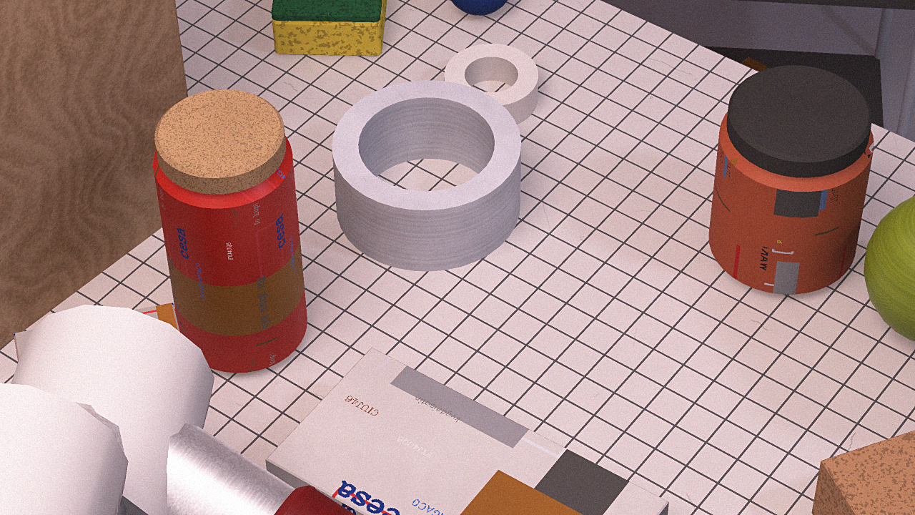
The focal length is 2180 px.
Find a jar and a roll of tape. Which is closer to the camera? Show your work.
Jar: pixel (231, 228), depth ≈ 107.5 cm
Roll of tape: pixel (421, 134), depth ≈ 126.0 cm
Depths: 107.5 < 126.0
Closer: jar
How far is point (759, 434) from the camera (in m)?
1.128
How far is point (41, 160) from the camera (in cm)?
112.6
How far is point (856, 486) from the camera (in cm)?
105.0
